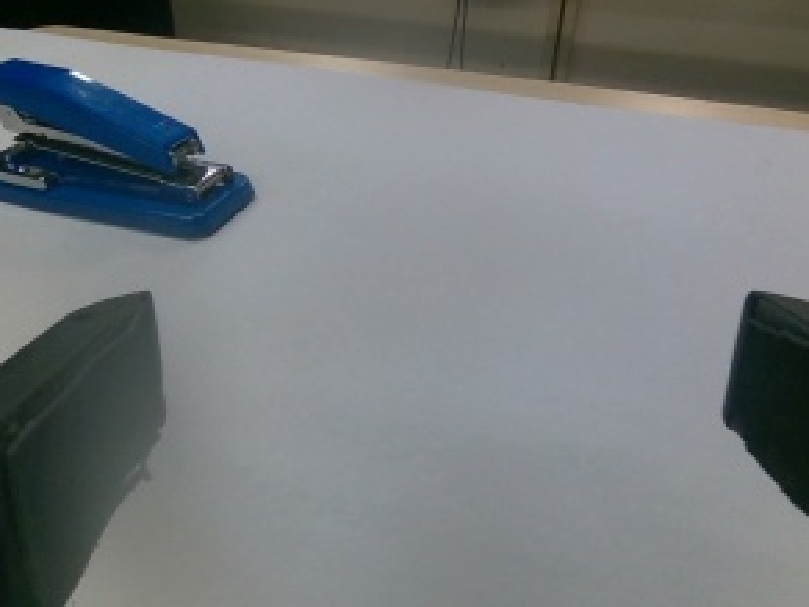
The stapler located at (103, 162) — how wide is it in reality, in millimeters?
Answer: Around 58 millimeters, I'd say.
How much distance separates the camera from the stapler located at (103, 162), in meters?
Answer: Somewhere near 0.277 meters.
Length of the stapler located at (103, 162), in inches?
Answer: around 5.0 inches
